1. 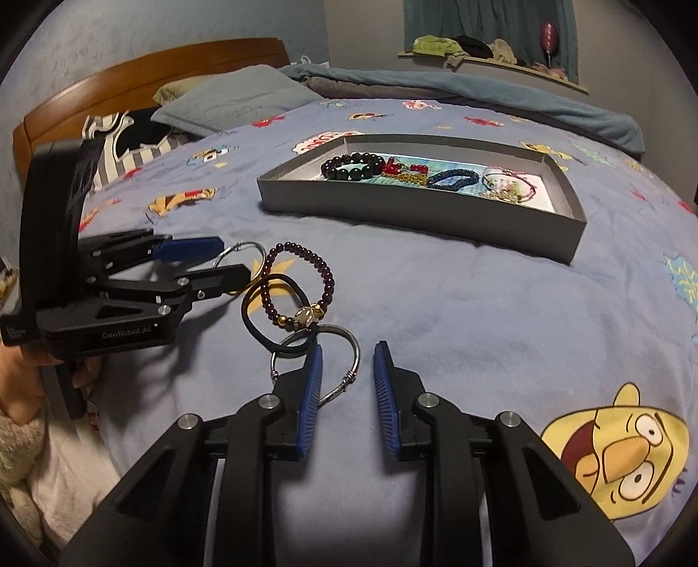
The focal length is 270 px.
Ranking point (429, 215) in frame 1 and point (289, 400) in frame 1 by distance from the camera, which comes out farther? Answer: point (429, 215) in frame 1
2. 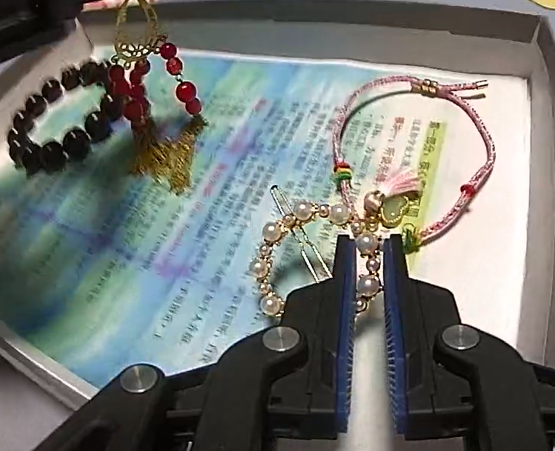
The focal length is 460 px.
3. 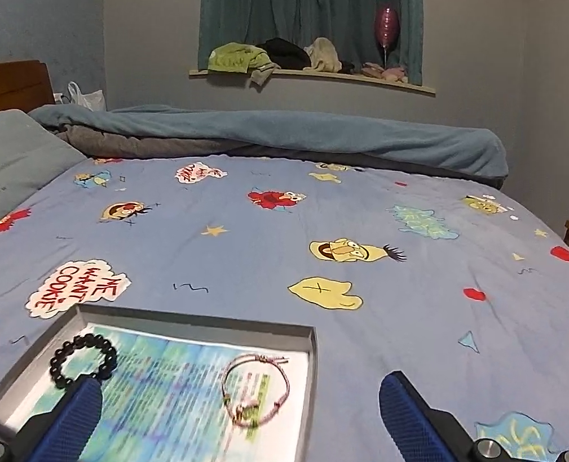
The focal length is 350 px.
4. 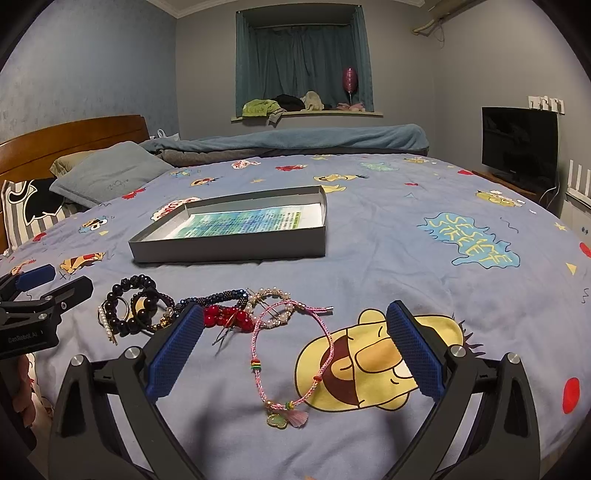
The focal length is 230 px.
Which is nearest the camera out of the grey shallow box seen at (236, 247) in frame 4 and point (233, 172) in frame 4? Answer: It's the grey shallow box seen at (236, 247) in frame 4.
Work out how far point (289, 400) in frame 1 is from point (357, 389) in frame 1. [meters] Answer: roughly 0.038 metres
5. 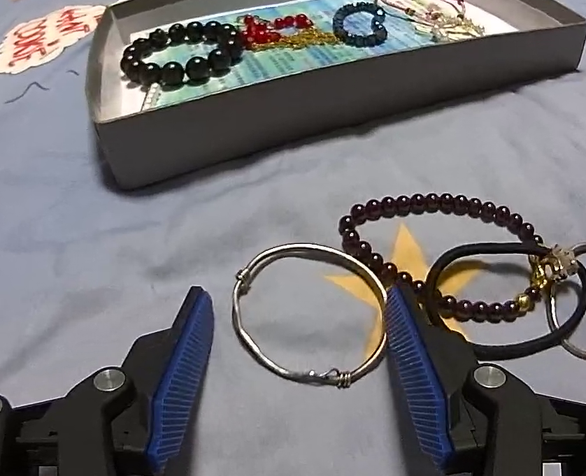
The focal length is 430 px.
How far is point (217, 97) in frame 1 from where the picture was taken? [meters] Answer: 0.733 metres.
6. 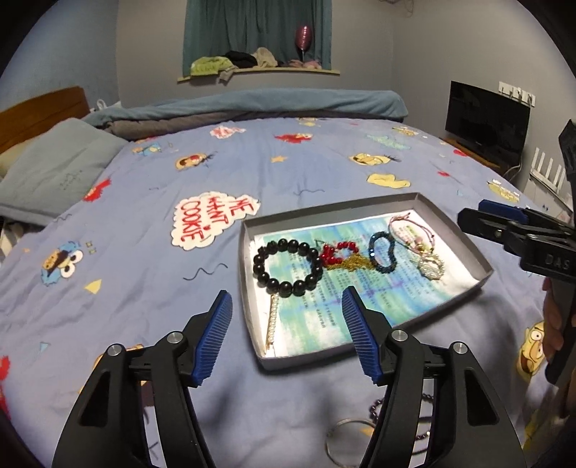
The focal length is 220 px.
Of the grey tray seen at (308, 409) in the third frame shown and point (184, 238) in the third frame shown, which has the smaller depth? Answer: Closer: the grey tray seen at (308, 409) in the third frame shown
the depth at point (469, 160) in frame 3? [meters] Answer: Point (469, 160) in frame 3 sits about 1.063 metres away.
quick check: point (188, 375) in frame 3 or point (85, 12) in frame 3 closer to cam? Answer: Point (188, 375) in frame 3 is in front.
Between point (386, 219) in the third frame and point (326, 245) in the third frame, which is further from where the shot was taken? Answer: Point (386, 219) in the third frame sits farther back.
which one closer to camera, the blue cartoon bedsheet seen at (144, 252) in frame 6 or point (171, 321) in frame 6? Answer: Point (171, 321) in frame 6 is the nearer one.
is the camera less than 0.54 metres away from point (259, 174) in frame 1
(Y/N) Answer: Y
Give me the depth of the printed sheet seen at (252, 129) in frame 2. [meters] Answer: Looks like 0.202 metres.
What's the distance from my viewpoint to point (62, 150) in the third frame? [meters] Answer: Its depth is about 1.076 metres.
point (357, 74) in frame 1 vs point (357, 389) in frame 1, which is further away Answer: My answer is point (357, 74) in frame 1.
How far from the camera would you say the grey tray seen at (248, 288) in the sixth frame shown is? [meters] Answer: Approximately 0.229 metres.
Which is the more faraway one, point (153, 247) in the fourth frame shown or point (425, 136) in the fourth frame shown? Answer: That would be point (425, 136) in the fourth frame shown.
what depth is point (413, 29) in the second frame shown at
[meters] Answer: Roughly 0.188 metres.
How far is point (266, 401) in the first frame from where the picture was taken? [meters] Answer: Depth: 0.079 metres.
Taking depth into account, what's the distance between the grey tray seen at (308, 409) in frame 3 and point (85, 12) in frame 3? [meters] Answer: Best guess: 2.594 metres.
